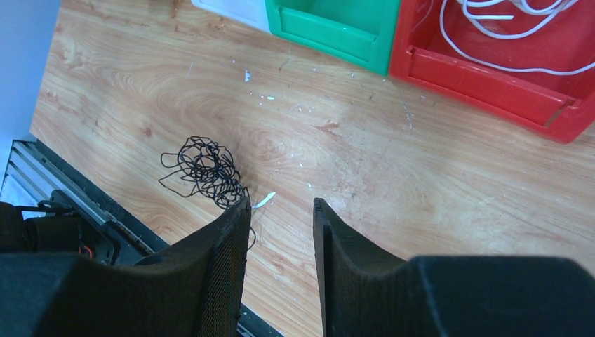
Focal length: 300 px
* **the glossy plastic green bin located at (344, 27) along-axis distance ahead of gripper:** 0.150 metres
* **the red bin located at (539, 100) left/right from fingers:** 0.147 metres right
* **depth at the red bin located at (539, 100):** 0.172 metres
* **lateral correction for the glossy plastic green bin located at (344, 27):** right
